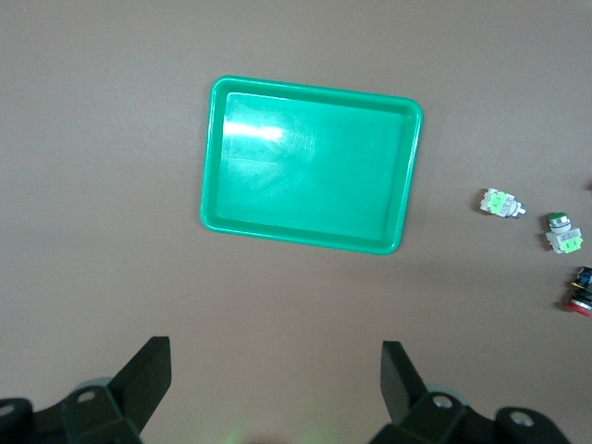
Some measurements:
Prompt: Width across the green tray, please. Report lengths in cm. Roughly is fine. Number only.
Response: 34

